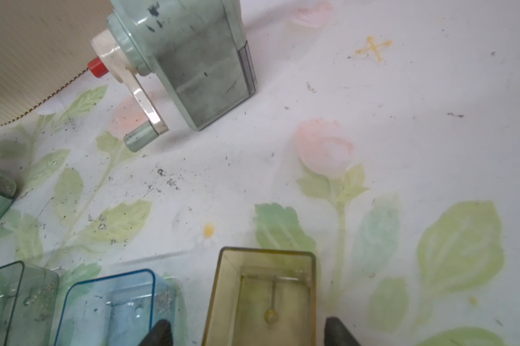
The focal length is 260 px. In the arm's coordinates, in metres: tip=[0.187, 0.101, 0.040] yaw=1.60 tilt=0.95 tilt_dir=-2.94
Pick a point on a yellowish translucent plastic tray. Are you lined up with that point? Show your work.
Yellowish translucent plastic tray: pixel (268, 284)
Going straight down, the gripper lands at: (266, 327)
Offset right in the image: about 0.002 m
Offset up in the image: about 0.019 m
Image right, in the arm's axes = (cos(yaw), sin(yaw)) = (cos(1.60), sin(1.60)) = (-0.029, 1.000)
Image up, in the arm's axes = (-sin(yaw), cos(yaw)) = (-1.000, -0.029)
Move = offset right * image right + offset up * image up = 0.002 * (-0.029, 1.000) + 0.019 * (-1.000, -0.029) = (-0.019, 0.001) m
Target = tip + move = (0.187, 0.101) + (-0.019, 0.001) = (0.168, 0.102) m
Length of the move = sqrt((-0.019)^2 + 0.001^2) = 0.019 m
Lined up (within 0.02 m)? 0.019 < 0.02, so yes
